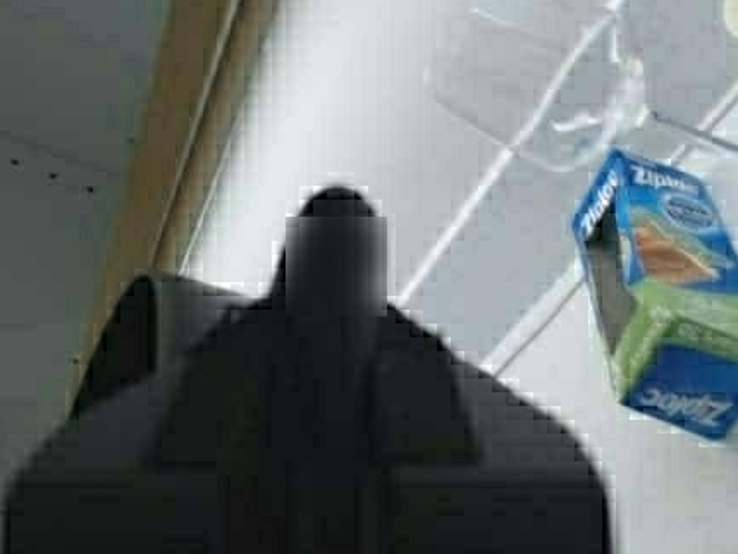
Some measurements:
Between the spot at pixel 489,260 and the spot at pixel 688,40, what's closest to the camera?
(A) the spot at pixel 688,40
(B) the spot at pixel 489,260
A
47 centimeters — is the spot at pixel 312,102 closer than that to the camera?
(A) No
(B) Yes
A
What's the depth of the spot at pixel 725,484 in this frame?
(A) 35 centimeters
(B) 51 centimeters
B
